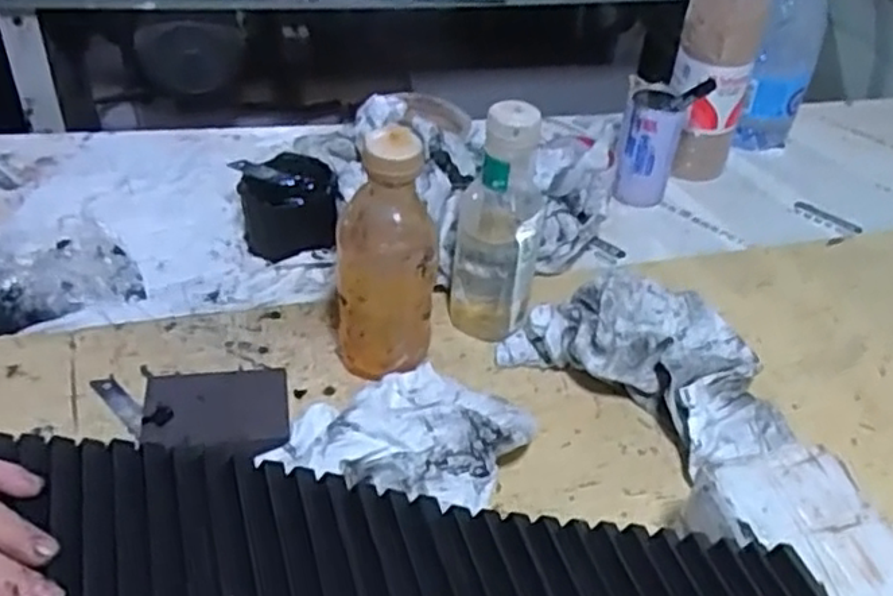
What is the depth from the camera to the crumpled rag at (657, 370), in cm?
65.8
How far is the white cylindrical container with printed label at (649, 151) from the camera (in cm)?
90.1
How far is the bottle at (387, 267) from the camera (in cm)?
59.6
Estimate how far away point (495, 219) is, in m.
0.628
